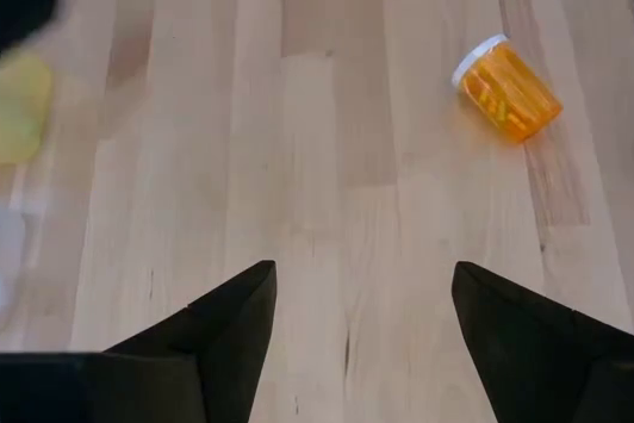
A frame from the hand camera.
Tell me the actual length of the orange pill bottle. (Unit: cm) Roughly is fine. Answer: about 7 centimetres
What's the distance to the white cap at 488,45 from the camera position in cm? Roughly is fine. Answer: about 26 centimetres
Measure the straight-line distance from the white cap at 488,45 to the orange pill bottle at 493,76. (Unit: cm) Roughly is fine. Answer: about 2 centimetres
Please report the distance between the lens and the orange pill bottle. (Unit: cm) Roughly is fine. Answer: about 26 centimetres
